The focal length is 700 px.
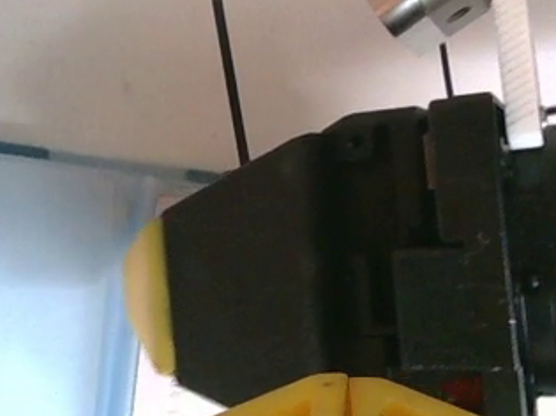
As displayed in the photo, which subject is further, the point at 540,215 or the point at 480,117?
the point at 540,215

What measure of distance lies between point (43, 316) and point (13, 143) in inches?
1.88

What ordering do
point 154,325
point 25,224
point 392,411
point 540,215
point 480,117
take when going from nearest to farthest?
point 392,411
point 480,117
point 540,215
point 154,325
point 25,224

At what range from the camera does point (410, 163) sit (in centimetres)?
12.9

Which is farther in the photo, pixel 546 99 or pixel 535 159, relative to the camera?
pixel 546 99

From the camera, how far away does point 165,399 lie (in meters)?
0.212

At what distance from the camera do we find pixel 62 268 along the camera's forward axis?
0.639ft

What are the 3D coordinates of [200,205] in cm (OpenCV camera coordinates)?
(-1.5, -0.1, 14.3)

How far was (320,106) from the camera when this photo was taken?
249 millimetres

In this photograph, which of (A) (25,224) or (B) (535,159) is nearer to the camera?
(B) (535,159)

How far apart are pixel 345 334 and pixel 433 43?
7.2 cm

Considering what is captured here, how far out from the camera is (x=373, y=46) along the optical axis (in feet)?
0.858

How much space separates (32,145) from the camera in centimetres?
20.0

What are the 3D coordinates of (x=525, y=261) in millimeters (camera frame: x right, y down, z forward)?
(45, 10, 123)

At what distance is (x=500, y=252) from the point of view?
102 millimetres

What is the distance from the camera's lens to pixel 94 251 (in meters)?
0.200

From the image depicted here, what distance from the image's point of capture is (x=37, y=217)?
0.193 metres

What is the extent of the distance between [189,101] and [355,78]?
6.8 centimetres

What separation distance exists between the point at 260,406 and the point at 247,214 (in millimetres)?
60

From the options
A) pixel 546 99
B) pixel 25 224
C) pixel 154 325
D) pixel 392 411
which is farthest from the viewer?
pixel 546 99

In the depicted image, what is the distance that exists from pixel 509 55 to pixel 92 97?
128 mm

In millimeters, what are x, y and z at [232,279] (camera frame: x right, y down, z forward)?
(-9, 14, 141)

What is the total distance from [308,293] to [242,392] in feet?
0.082
